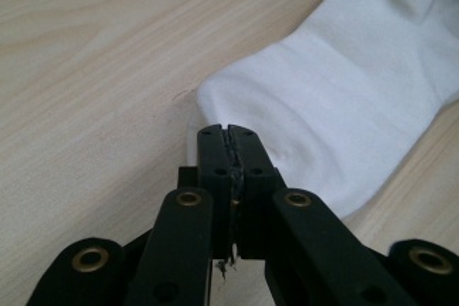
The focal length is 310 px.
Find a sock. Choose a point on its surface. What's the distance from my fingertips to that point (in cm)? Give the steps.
Where the fingertips would meet: at (224, 156), depth: about 11.4 cm
Sock: at (339, 94), depth: about 15.0 cm
Ahead = object depth - fingertip depth = 15.0 - 11.4 = 3.6 cm
Right of the fingertips: about 5.9 cm
Down from the fingertips: about -2.8 cm
Distance = sqrt(ahead^2 + right^2 + down^2) = sqrt(3.6^2 + 5.9^2 + (-2.8)^2) = 7.5 cm
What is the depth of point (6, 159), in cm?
12.9
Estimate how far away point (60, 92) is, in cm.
14.5
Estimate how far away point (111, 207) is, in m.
0.126
